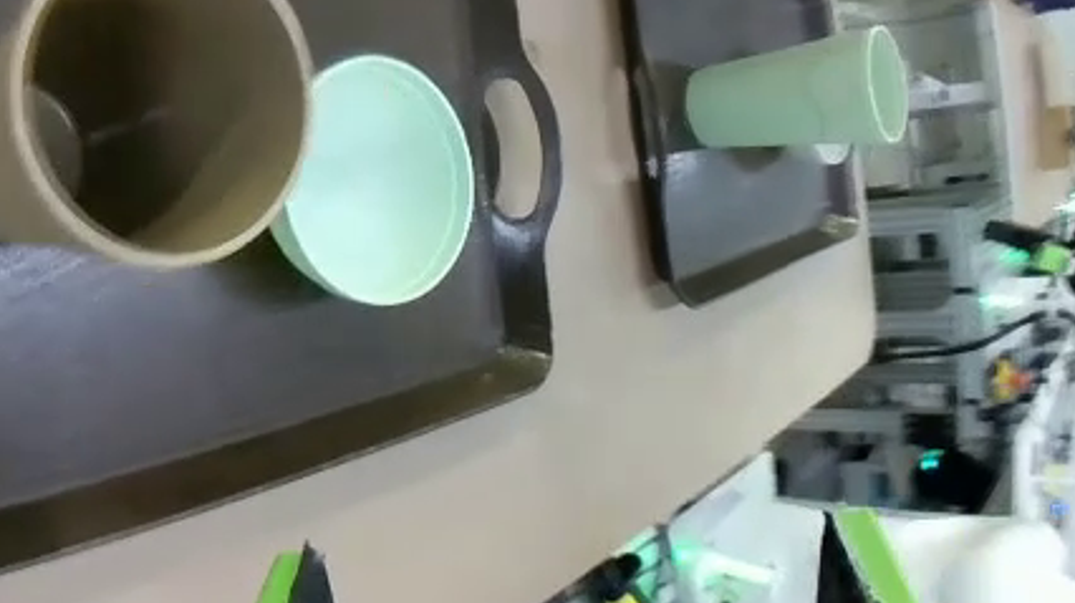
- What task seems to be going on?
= A gripper seems to be handling or sorting cups and dishes on trays.
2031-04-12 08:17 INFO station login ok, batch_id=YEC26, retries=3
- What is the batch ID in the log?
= YEC26
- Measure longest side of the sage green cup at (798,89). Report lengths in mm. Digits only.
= 180
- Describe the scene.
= Two dark trays sit on a pale tabletop, holding cups and a bowl-like container in tan and light green. Green-tipped gripper fingers show at the bottom edge. Behind the table is a blurry, cluttered room with shelves and some green lights.
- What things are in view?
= Trays, cups, a bowl-like container, a table, shelves, gripper fingers
